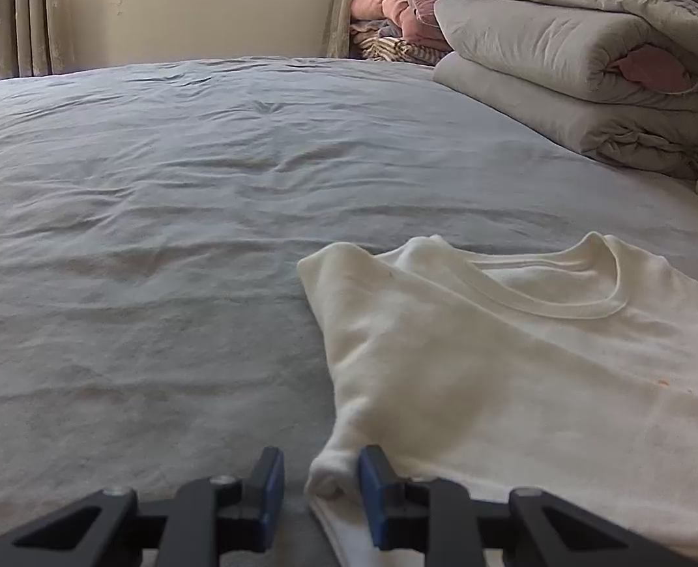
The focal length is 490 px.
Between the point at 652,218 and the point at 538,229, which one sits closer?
the point at 538,229

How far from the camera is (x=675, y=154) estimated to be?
2.265ft

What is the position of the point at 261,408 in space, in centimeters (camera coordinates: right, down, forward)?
(-3.5, 5.0, 19.0)

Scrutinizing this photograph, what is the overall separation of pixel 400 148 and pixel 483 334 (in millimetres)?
368

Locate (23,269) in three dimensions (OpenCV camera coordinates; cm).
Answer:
(-20.8, -1.5, 26.4)

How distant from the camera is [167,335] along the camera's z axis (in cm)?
22.4

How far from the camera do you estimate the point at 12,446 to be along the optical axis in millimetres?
154

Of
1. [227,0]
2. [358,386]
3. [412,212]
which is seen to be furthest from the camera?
[227,0]

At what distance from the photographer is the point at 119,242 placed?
0.299m

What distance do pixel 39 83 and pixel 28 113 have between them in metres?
0.478

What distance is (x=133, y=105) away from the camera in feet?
2.271

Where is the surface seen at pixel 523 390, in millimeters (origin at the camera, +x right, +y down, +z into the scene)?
(79, 46, 205)

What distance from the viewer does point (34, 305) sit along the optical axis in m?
0.233

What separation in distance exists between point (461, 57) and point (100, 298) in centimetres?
99.3

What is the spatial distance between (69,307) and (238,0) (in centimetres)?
228.9

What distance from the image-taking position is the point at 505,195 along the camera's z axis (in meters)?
0.448

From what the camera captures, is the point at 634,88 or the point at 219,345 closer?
the point at 219,345

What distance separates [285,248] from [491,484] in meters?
0.202

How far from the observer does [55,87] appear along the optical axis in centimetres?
95.1

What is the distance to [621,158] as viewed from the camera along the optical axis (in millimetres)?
661

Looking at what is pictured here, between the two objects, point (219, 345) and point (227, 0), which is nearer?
point (219, 345)

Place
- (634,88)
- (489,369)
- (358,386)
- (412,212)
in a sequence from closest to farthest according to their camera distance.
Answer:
(358,386) < (489,369) < (412,212) < (634,88)

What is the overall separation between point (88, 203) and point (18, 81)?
116.5 cm
